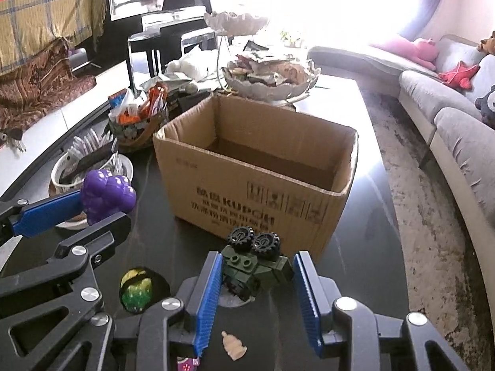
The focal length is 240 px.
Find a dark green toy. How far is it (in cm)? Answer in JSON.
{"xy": [255, 266], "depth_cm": 11.3}
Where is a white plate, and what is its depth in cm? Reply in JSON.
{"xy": [74, 226], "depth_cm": 32.8}
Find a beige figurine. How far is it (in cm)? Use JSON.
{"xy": [235, 348], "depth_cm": 22.4}
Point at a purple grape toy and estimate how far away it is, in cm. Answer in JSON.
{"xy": [106, 194], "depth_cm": 12.2}
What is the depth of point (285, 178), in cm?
22.3
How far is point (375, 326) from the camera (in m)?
0.06
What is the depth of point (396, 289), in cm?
29.0
